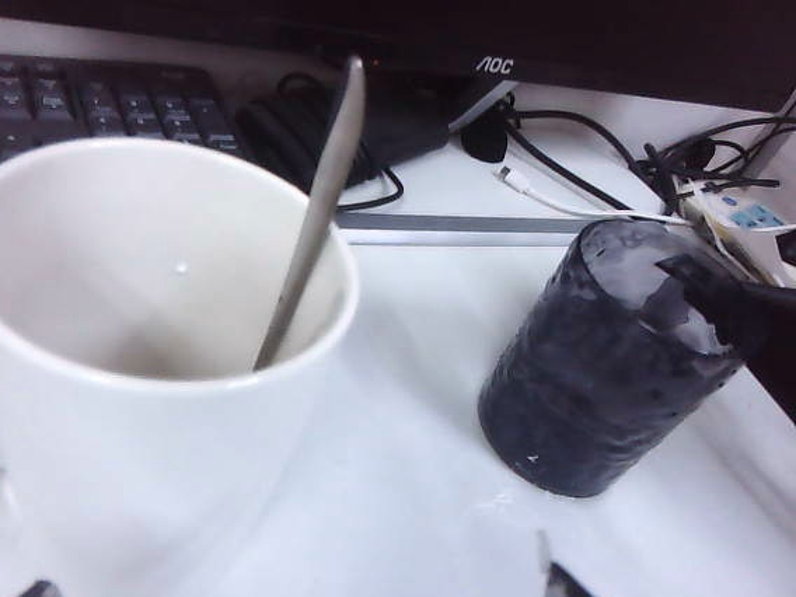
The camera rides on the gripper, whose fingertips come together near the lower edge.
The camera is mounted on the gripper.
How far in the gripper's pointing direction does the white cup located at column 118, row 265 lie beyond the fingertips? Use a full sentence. The white cup located at column 118, row 265 lies ahead of the gripper tips, along the gripper axis, by 0.101 metres.
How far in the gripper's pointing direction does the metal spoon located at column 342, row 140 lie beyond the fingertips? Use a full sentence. The metal spoon located at column 342, row 140 lies ahead of the gripper tips, along the gripper axis, by 0.077 metres.
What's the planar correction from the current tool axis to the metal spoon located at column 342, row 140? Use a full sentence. The sideways and vertical offset from the gripper's axis to the metal spoon located at column 342, row 140 is 0.005 metres right and 0.050 metres up.
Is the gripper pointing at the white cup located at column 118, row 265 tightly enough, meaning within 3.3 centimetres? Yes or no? no
